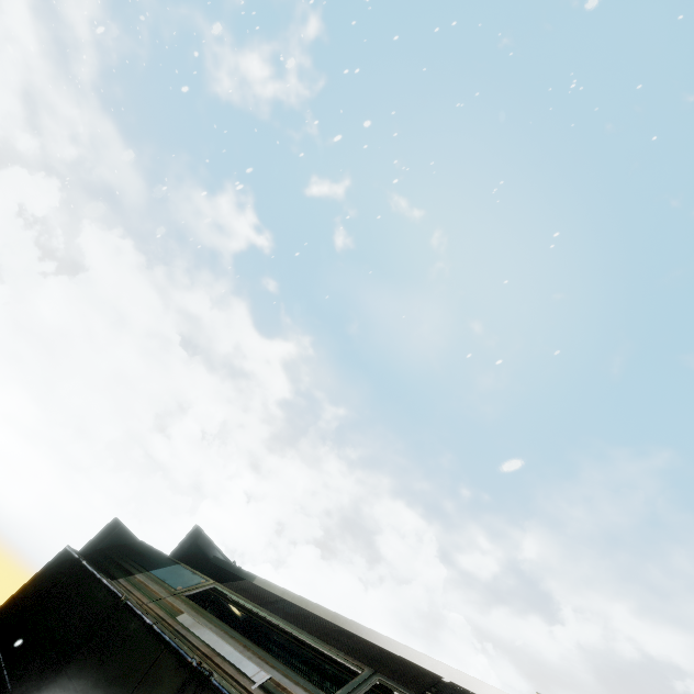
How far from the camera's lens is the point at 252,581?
8.51 m

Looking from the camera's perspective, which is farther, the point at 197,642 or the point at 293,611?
the point at 293,611

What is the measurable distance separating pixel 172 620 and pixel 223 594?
5.86ft

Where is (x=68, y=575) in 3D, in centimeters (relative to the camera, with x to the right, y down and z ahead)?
(-523, 435, 655)

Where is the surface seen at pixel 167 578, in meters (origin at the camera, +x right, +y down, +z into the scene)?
(-3.34, 4.34, 6.48)

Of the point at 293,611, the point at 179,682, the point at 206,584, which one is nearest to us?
the point at 179,682

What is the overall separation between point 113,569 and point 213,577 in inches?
89.7

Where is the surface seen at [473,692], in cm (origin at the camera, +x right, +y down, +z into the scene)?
(182, 500, 502)

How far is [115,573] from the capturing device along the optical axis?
6.61 metres

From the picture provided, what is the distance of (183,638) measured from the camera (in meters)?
4.62

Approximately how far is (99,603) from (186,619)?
5.33 feet

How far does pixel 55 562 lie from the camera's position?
7.20 m

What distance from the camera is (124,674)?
13.7 ft

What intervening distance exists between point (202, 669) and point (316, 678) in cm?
619

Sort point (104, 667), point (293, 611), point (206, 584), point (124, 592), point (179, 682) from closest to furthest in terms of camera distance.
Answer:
point (179, 682)
point (104, 667)
point (124, 592)
point (206, 584)
point (293, 611)

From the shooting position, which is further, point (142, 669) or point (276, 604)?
point (276, 604)

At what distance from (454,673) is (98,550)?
25.0 ft

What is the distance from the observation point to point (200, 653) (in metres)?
4.30

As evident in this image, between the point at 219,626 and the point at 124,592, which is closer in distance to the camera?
the point at 219,626

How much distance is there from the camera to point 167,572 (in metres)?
6.73

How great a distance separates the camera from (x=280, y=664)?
4145 millimetres

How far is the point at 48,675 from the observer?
4.69m

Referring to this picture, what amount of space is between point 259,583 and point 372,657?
390 centimetres
